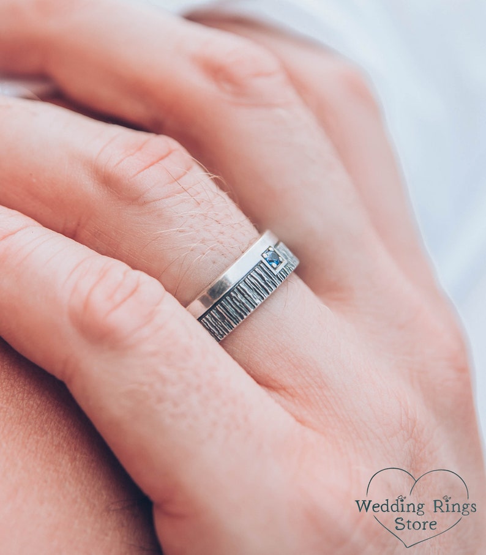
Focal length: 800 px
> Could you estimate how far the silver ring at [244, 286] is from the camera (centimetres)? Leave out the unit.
13.4
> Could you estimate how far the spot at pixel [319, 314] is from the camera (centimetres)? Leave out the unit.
14.3
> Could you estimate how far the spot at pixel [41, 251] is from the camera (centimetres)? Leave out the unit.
12.6
